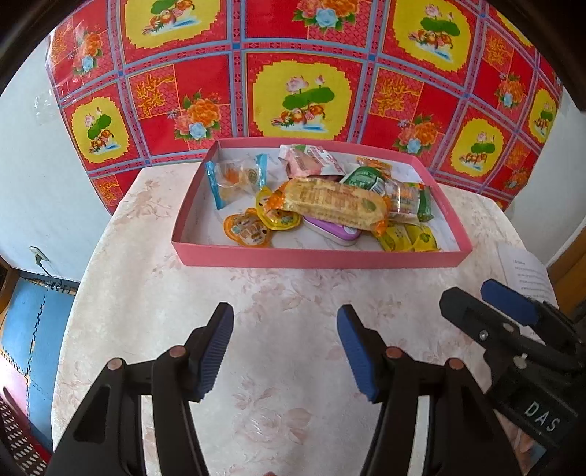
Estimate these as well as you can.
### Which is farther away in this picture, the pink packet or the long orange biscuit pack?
The pink packet.

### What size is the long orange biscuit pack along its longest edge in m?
About 0.099 m.

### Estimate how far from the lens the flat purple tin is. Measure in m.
About 0.192 m.

